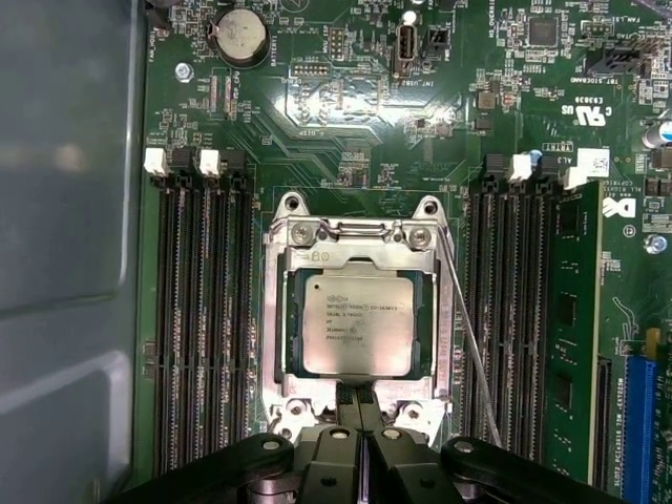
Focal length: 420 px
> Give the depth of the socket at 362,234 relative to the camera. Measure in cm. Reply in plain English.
From the lens, the socket at 362,234 is about 16.4 cm away.
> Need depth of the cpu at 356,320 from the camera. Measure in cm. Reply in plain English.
Judging by eye, the cpu at 356,320 is 16.3 cm from the camera.
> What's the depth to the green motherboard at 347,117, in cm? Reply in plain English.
The green motherboard at 347,117 sits 17.1 cm from the camera.
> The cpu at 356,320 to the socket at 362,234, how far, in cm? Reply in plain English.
The cpu at 356,320 and the socket at 362,234 sit about 3.4 cm from each other.
